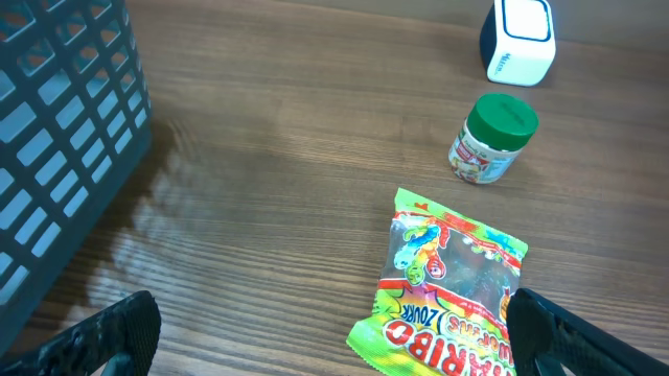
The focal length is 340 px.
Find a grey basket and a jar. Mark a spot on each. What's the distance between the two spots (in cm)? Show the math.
Grey basket: pixel (75, 103), depth ≈ 25.3 cm
Jar: pixel (500, 125), depth ≈ 33.7 cm
Offset in the image plane ≈ 36.1 cm
Depth offset = 33.7 − 25.3 = 8.4 cm
Distance = √(offset in the image plane² + depth offset²) = √(36.1² + 8.4²) = 37.1 cm
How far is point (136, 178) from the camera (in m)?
0.36
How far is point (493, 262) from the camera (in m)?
0.31
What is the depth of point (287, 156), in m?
0.40
